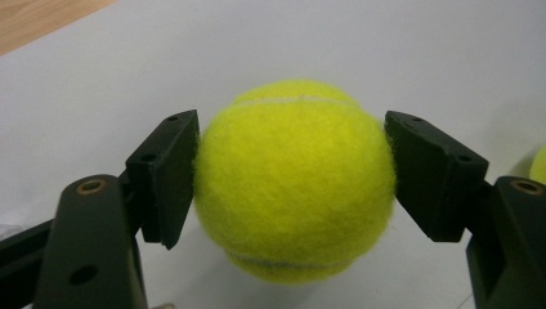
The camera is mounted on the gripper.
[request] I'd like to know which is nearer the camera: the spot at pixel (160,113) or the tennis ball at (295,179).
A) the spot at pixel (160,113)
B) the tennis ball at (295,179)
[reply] B)
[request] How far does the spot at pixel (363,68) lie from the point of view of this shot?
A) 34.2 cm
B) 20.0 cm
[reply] B)
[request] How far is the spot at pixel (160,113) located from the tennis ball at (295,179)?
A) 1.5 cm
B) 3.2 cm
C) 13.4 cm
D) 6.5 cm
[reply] C)
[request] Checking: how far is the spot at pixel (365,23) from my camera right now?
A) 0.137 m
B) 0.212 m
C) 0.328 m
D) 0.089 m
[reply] B)
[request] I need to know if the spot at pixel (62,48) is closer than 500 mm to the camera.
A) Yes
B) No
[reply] A)
